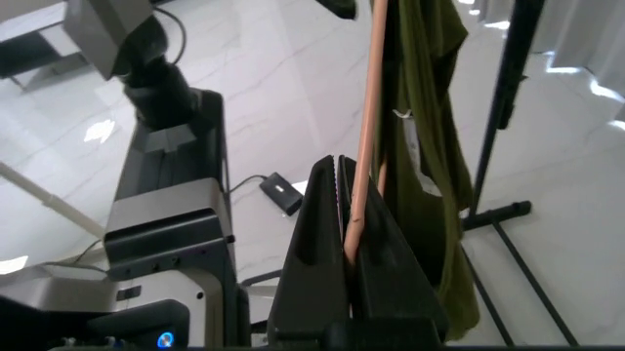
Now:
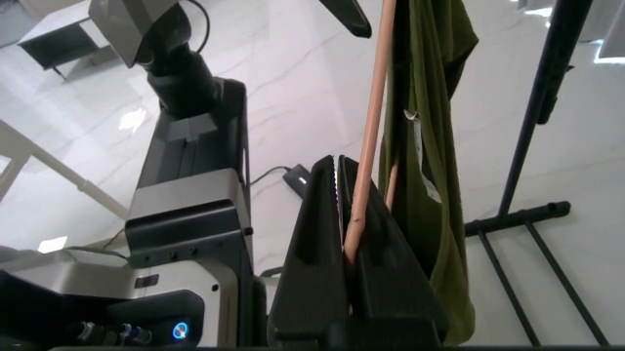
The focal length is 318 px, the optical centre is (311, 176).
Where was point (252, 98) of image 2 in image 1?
[228, 109]
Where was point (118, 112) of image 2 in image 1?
[84, 123]
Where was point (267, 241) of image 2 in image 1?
[246, 250]
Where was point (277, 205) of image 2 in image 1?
[255, 213]
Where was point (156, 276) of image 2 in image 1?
[139, 287]
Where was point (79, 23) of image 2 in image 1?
[39, 31]
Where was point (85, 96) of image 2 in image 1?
[47, 106]
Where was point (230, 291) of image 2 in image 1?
[215, 298]
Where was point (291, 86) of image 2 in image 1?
[265, 95]
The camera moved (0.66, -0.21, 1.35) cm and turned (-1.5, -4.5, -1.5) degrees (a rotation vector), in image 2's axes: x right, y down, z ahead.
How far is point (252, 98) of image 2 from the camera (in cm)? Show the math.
Match in image 1: (228, 109)
Lens distortion: small
Without the rotation = (228, 109) rotated by (1.5, 4.5, 1.5) degrees = (256, 100)
Disparity in x = 256 - 252 = 4 px, too small to triangulate
Depth by eye ≈ 185.5 cm
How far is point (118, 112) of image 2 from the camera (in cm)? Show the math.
Match in image 1: (84, 123)
Lens distortion: small
Without the rotation = (84, 123) rotated by (1.5, 4.5, 1.5) degrees = (120, 112)
Disparity in x = 120 - 118 = 2 px, too small to triangulate
Depth by eye ≈ 237.5 cm
